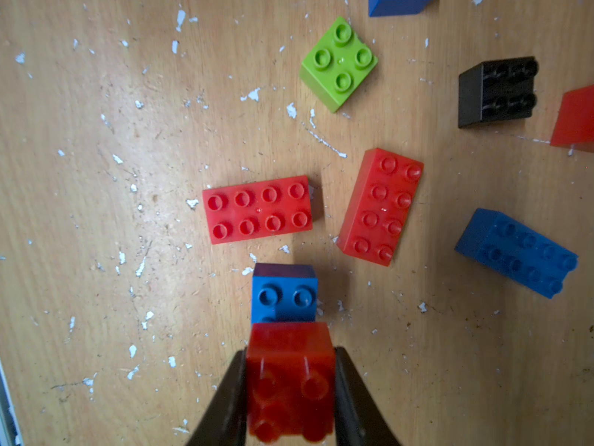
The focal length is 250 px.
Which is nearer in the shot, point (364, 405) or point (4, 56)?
point (364, 405)

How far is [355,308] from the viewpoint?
0.609 feet

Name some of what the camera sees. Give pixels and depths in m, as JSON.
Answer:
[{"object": "blue oblong brick", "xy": [283, 297], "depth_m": 0.117}, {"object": "red square lego brick", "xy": [290, 385], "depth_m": 0.078}]

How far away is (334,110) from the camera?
0.503ft

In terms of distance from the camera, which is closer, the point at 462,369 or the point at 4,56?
the point at 4,56

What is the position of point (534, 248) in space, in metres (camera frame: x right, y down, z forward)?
(0.150, 0.015, 0.168)

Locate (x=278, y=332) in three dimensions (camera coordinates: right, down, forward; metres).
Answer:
(-0.007, 0.038, 0.092)

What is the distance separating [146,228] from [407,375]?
218mm

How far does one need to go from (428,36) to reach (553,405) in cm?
28.3

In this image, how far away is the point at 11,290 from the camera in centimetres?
16.2

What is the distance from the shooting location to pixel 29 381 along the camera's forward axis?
17.4cm

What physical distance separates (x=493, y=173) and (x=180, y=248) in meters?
0.218

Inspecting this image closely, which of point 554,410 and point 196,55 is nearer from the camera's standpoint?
point 196,55

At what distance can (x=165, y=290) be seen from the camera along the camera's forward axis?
0.171 meters

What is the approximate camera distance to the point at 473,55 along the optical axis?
0.537 feet

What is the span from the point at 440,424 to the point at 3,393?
361 millimetres

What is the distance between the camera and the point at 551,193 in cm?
18.4

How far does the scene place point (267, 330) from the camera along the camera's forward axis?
92 millimetres
